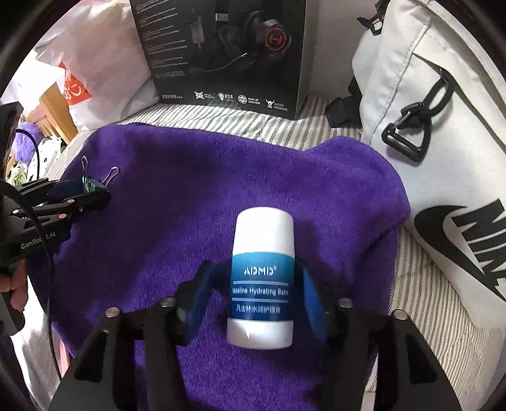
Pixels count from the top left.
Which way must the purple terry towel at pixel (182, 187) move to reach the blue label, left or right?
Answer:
right
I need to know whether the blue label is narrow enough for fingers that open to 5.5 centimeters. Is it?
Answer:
yes
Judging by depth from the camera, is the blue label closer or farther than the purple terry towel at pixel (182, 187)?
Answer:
closer
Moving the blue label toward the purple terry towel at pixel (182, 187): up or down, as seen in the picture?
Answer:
up
